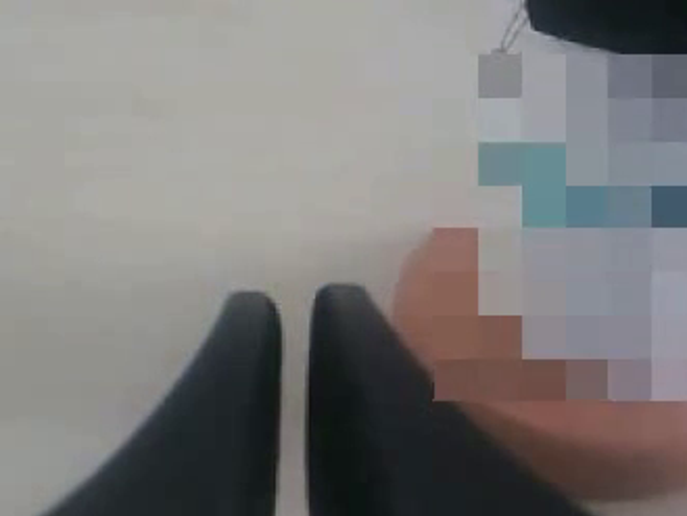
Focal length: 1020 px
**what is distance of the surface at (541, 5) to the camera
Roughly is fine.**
~24 centimetres

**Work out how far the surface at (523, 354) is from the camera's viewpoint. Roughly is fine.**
~35 centimetres

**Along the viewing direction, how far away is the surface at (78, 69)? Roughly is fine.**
~53 centimetres

